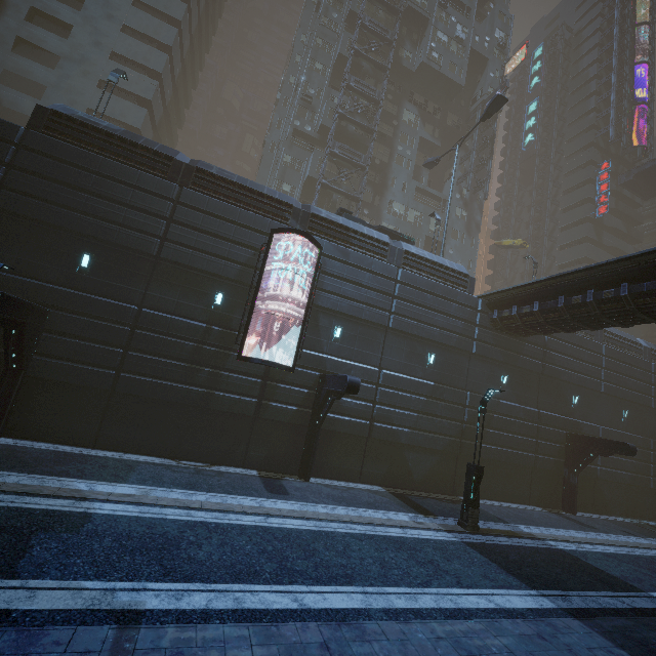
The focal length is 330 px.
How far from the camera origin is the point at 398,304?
733 inches

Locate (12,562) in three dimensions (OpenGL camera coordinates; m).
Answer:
(-5.58, -4.14, -5.80)

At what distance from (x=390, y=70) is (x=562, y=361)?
3731 cm

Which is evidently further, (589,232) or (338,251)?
(589,232)

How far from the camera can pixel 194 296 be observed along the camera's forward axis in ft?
49.5

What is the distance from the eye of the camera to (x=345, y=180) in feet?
109

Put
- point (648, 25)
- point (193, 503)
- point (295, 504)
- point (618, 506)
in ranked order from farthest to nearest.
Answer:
point (648, 25) → point (618, 506) → point (295, 504) → point (193, 503)

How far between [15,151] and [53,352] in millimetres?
8364

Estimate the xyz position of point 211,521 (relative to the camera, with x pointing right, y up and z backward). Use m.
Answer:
(-3.20, -5.32, -9.03)

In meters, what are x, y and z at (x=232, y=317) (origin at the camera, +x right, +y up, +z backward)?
(-4.55, 0.51, -15.57)

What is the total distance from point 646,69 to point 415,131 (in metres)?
40.2

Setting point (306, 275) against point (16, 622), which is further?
point (306, 275)

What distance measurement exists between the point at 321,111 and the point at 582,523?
4081cm

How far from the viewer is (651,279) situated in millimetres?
13430

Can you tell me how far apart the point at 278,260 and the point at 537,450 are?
20.0 meters

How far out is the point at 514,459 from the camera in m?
20.2

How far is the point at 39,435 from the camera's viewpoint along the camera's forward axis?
12.6m

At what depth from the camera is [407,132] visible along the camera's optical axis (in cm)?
3862

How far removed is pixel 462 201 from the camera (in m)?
40.4

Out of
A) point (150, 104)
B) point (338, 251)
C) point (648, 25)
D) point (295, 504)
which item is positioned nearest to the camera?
point (295, 504)

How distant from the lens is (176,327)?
14.5 metres

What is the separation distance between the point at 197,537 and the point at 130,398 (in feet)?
26.2

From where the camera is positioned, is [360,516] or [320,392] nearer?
[360,516]
